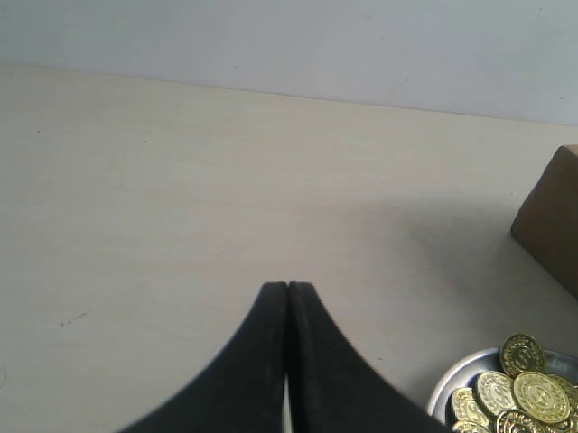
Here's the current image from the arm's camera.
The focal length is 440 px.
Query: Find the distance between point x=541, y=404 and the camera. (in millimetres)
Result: 282
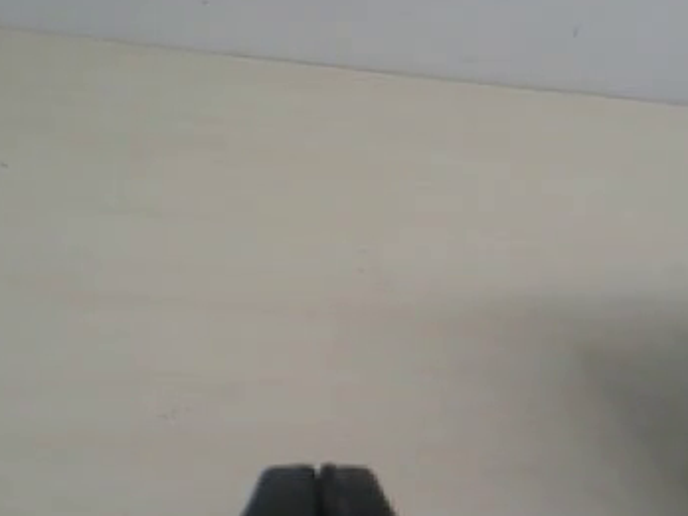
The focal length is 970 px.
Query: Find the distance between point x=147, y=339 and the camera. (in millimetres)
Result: 399
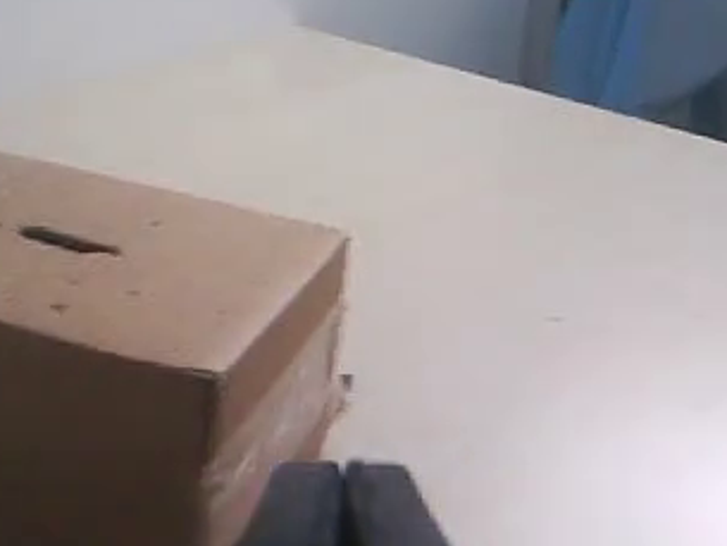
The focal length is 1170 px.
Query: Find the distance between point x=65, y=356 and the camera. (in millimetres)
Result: 371
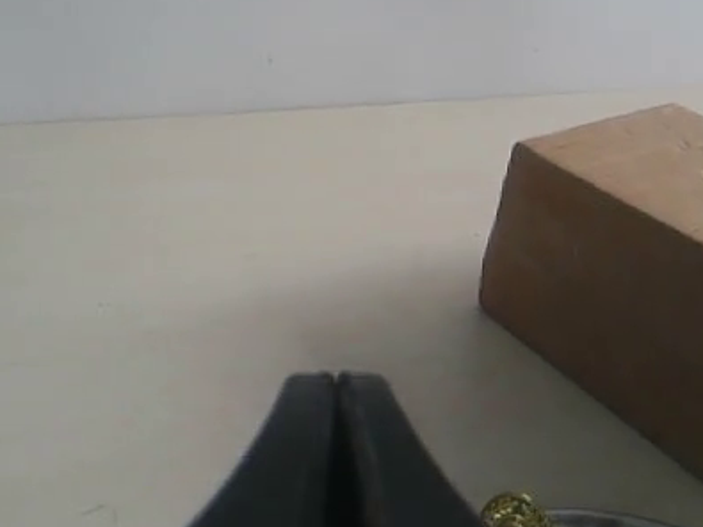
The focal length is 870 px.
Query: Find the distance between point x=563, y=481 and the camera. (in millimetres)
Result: 389
